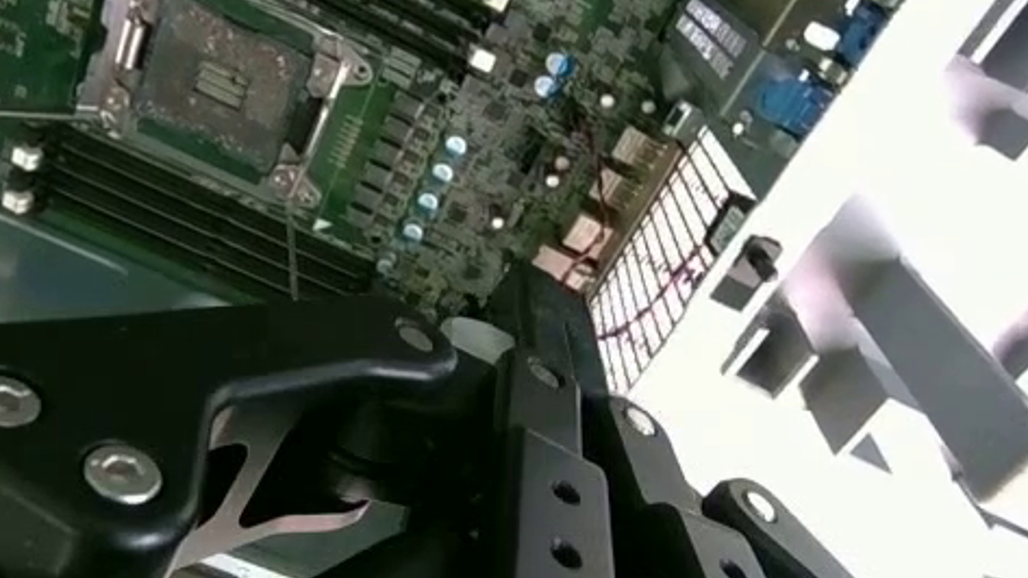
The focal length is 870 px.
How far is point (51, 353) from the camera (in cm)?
8.1
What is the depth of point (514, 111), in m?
0.336
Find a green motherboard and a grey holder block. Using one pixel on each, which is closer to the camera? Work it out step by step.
Green motherboard: pixel (251, 72), depth ≈ 33.0 cm
Grey holder block: pixel (1024, 472), depth ≈ 26.3 cm
Compare the depths: 26.3 < 33.0
Closer: grey holder block
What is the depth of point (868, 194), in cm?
36.3
